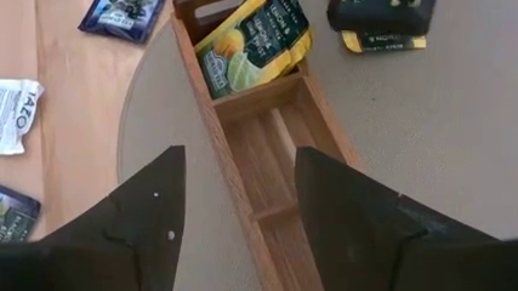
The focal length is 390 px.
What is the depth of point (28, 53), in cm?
35.4
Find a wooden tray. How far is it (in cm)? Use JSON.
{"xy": [268, 119], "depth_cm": 29.9}
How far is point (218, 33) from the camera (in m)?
0.299
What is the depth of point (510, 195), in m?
0.267
